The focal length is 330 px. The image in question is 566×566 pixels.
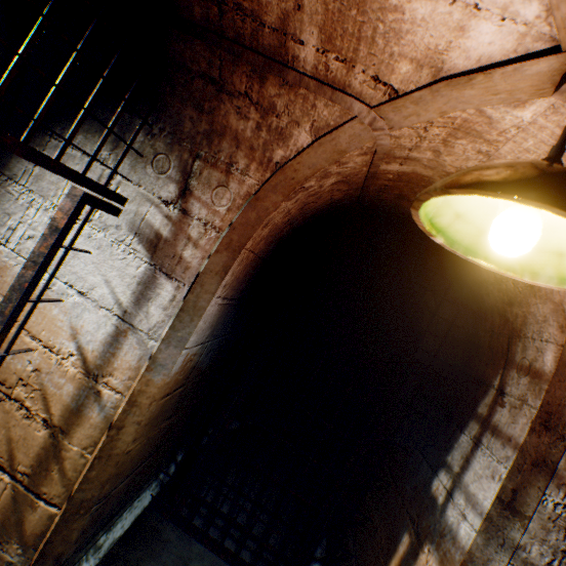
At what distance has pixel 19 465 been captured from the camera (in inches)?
70.8

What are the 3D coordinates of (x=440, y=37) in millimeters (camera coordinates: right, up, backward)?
(468, 734, -933)

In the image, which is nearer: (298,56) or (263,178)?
(298,56)

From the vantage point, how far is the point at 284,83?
134cm

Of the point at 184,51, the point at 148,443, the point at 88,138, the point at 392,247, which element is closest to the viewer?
the point at 184,51

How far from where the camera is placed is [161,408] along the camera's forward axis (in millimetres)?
2059

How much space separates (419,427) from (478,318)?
1006 millimetres

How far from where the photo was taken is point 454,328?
2755 millimetres

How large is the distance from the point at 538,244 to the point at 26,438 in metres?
2.44

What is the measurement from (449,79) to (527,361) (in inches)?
60.1

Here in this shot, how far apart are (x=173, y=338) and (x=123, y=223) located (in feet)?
2.29

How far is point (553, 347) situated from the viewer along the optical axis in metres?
1.60

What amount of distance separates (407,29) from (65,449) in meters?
2.38

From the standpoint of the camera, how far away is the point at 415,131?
132cm

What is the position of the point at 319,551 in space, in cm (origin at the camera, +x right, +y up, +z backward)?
(35, -256, -329)

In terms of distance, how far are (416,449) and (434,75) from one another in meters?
2.52

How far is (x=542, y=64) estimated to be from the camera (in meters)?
0.83

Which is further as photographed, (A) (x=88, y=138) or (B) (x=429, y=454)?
(B) (x=429, y=454)

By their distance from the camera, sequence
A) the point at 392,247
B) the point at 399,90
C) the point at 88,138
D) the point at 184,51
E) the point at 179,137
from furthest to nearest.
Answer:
the point at 392,247
the point at 88,138
the point at 179,137
the point at 184,51
the point at 399,90

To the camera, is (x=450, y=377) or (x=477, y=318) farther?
(x=450, y=377)

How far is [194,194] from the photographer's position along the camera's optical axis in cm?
173

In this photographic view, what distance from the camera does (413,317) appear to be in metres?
6.00

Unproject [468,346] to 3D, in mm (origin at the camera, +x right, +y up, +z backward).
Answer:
(1389, -466, -2479)
